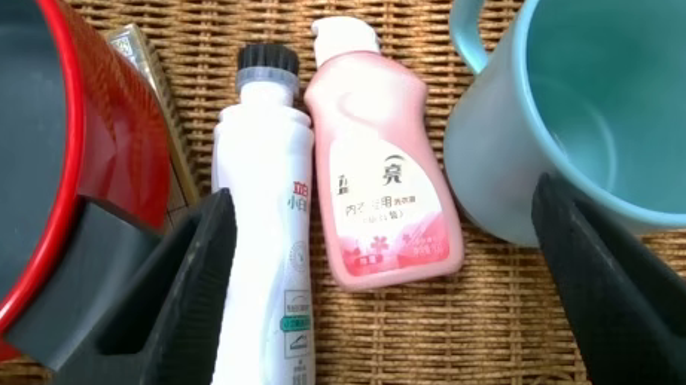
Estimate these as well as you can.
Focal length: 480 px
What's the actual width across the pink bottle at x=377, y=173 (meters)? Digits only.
0.047
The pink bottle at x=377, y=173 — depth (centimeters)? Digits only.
18.4
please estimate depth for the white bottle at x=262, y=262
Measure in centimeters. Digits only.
17.9
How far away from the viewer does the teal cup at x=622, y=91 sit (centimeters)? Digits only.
17.8
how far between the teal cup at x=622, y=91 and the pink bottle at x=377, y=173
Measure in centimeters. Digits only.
9.6
